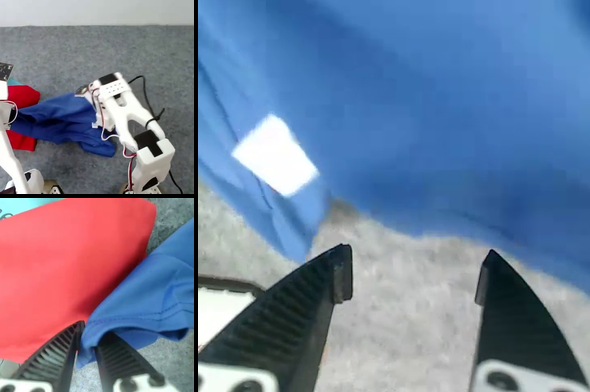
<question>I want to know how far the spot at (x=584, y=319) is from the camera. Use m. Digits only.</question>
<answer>0.201</answer>
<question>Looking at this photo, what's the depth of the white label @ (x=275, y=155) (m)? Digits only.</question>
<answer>0.152</answer>
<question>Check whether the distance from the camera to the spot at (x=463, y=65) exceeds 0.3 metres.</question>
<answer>no</answer>
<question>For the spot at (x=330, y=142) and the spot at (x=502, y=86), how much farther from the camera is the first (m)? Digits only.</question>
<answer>0.021</answer>
